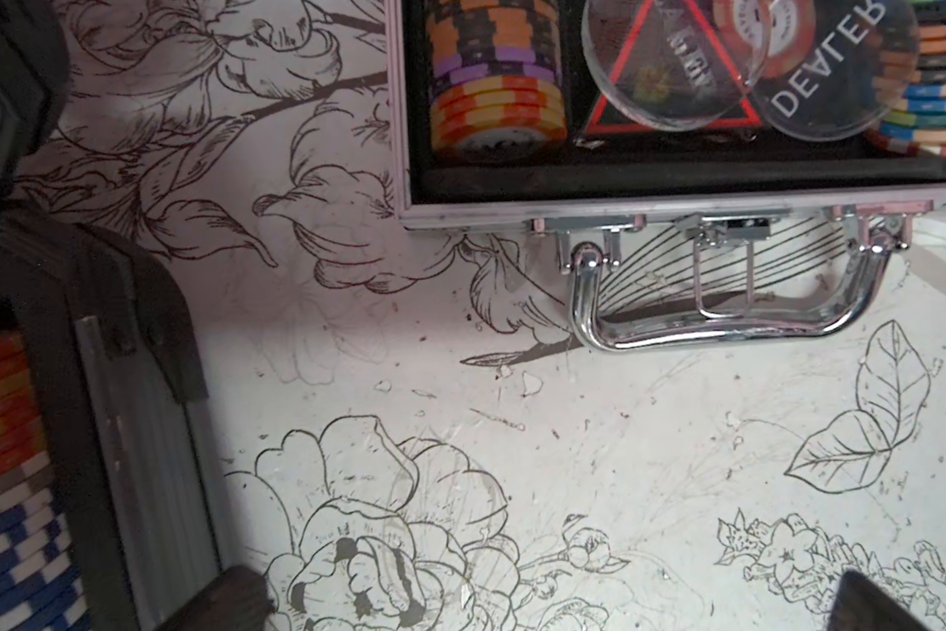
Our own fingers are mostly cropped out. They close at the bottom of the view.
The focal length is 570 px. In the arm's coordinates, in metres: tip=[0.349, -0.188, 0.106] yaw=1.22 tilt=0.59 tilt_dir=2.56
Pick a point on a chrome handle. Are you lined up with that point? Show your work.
Chrome handle: pixel (759, 324)
Going straight down, the gripper lands at: (506, 472)
Gap right in the image ≈ 0.085 m
Gap up in the image ≈ 0.045 m
Image right, in the arm's axes = (cos(yaw), sin(yaw)) = (cos(1.22), sin(1.22)) = (0.344, 0.939)
Image up, in the arm's axes = (-sin(yaw), cos(yaw)) = (-0.939, 0.344)
Move = gap right × image right + gap up × image up = 0.085 × (0.344, 0.939) + 0.045 × (-0.939, 0.344) = (-0.013, 0.095) m
New position = tip + move = (0.349, -0.188) + (-0.013, 0.095) = (0.336, -0.093) m
Length of the move = √((-0.013)² + 0.095²) = 0.096 m
Lined up (within 0.02 m)? 0.096 ≥ 0.02, so no
